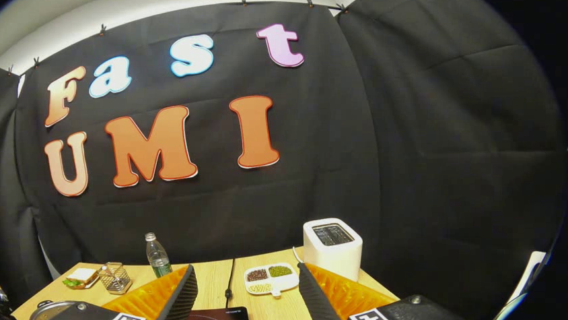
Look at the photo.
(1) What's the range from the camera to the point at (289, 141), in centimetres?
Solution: 85cm.
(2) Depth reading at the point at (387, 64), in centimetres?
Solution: 84cm.
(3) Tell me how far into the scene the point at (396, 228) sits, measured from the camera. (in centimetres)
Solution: 85cm.
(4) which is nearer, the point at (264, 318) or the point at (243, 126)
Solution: The point at (264, 318).
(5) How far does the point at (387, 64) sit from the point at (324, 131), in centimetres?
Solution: 51cm.
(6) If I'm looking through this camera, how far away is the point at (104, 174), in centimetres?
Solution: 64cm.
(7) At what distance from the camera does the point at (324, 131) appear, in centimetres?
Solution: 89cm.
